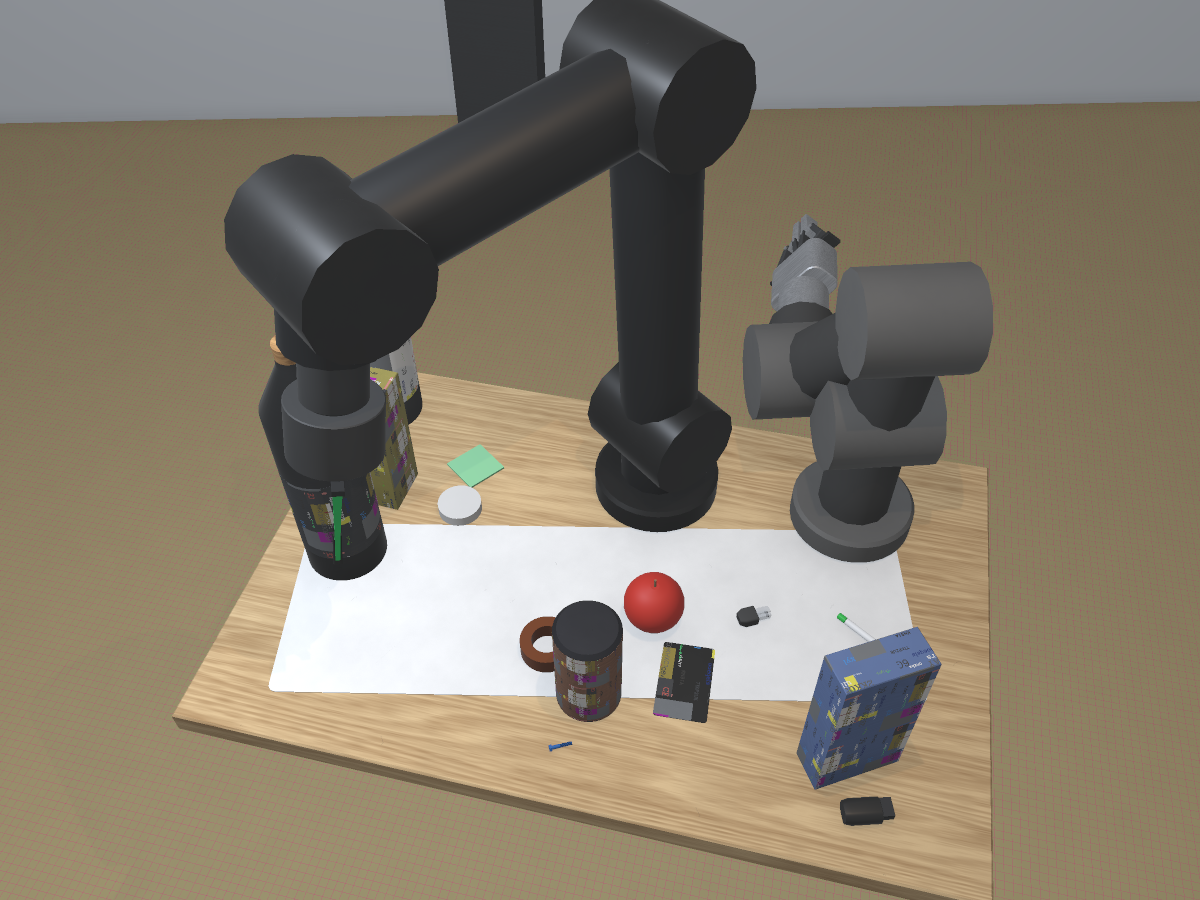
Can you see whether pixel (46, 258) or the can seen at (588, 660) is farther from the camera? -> Pixel (46, 258)
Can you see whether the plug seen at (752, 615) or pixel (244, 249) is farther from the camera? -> The plug seen at (752, 615)
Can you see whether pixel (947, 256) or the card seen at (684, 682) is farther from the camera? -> Pixel (947, 256)
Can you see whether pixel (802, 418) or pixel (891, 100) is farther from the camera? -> Pixel (891, 100)
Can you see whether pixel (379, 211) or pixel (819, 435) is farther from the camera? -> Pixel (819, 435)
